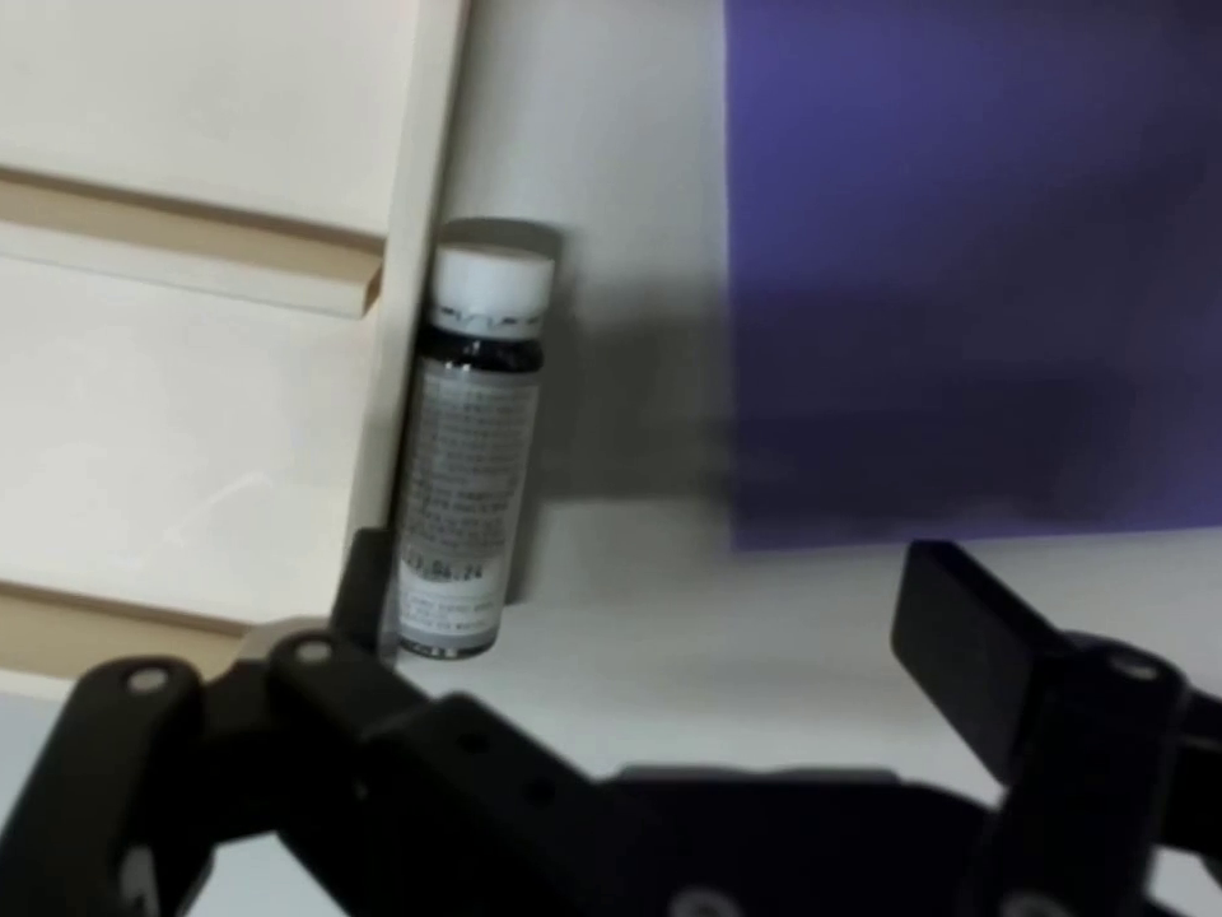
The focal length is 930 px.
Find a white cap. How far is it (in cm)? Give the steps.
Location: (493, 282)
Edges: (433, 283), (549, 300)
Size in the image = √((549 - 433)² + (300 - 283)²) = 117 px
True size ≈ 2.1 cm
Depth = focal length × true size / size in the image = 930 × 2.1 / 117 = 16.7 cm
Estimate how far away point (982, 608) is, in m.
0.134
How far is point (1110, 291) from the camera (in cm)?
17.5
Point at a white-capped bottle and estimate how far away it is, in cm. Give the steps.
Location: (470, 428)
Edges: (440, 658), (494, 246)
Size in the image = √((494 - 440)² + (658 - 246)²) = 416 px
True size ≈ 7.9 cm
Depth = focal length × true size / size in the image = 930 × 7.9 / 416 = 17.7 cm
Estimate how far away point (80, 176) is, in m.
0.175
